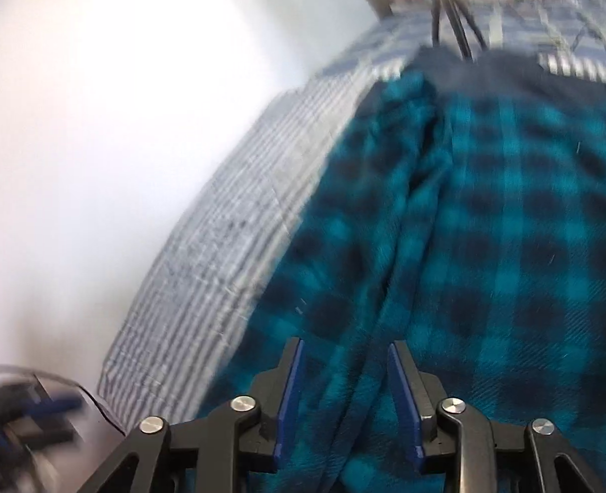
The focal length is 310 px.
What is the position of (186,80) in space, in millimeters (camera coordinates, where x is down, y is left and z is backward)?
(-297, 217, -473)

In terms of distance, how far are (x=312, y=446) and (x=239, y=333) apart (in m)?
0.156

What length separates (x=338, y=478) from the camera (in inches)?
5.97

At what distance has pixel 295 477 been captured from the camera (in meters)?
0.156

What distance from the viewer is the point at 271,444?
70 millimetres

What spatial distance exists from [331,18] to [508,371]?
2.979 feet

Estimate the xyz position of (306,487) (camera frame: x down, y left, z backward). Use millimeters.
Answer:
(149, 3, -150)

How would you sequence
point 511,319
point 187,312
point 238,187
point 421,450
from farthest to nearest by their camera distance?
point 238,187 > point 187,312 > point 511,319 > point 421,450

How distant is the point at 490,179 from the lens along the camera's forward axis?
0.238 meters

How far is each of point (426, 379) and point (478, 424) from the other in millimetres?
27

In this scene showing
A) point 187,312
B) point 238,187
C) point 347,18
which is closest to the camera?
point 187,312

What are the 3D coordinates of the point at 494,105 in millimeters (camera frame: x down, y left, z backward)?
(-174, -223, -292)

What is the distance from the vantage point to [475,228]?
0.220 metres

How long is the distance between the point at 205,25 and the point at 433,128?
482mm

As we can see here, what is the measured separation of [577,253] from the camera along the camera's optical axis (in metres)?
0.161

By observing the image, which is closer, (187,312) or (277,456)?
(277,456)

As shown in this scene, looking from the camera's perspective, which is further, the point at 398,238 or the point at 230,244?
the point at 230,244

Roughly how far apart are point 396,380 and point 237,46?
0.650 m

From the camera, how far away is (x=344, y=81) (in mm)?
580

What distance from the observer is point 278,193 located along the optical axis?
415 mm

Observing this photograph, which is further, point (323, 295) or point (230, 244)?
point (230, 244)

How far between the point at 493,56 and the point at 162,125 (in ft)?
1.825

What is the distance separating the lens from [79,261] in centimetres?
39.5
